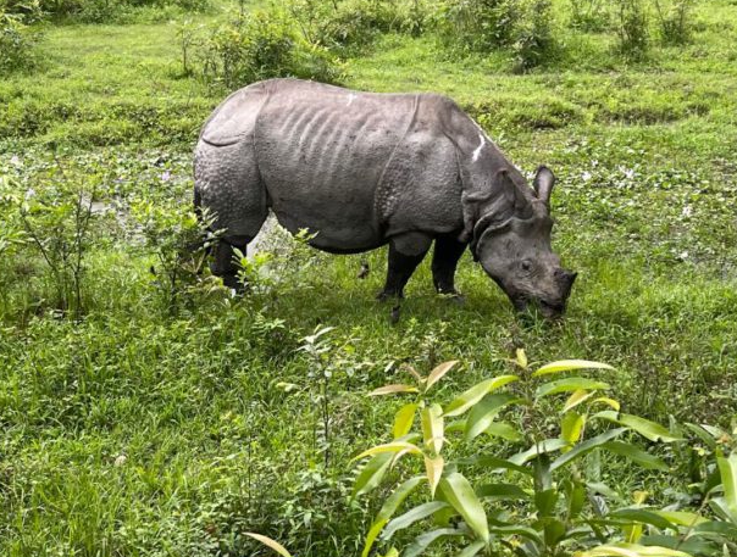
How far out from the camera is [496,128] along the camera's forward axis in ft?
33.1

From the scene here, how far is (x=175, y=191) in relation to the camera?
27.3 feet

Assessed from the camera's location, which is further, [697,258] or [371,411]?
[697,258]

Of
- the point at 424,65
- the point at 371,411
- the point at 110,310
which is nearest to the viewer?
the point at 371,411

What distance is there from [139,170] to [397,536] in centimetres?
626

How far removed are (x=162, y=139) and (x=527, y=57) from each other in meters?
5.31

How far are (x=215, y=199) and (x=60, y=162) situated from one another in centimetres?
405

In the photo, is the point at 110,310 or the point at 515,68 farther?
the point at 515,68

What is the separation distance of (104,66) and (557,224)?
302 inches

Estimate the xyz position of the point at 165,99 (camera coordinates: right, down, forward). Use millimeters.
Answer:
(-2463, -2179, 11092)

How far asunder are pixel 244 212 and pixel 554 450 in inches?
183

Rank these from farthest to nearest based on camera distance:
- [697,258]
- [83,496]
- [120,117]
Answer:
[120,117] → [697,258] → [83,496]

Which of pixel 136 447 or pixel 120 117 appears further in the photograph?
pixel 120 117

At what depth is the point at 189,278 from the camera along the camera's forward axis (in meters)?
5.80

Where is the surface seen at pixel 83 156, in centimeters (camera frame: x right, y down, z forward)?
(-297, -128, 960)

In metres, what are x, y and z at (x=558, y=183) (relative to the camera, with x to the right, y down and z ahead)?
(1.76, -0.88, 8.43)

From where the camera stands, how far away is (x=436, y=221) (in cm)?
582

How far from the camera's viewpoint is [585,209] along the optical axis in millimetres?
7832

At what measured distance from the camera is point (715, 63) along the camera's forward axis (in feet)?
39.3

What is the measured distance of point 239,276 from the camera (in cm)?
555

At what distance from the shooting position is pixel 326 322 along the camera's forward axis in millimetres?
5912

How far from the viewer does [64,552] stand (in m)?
3.68

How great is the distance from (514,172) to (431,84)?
20.8ft
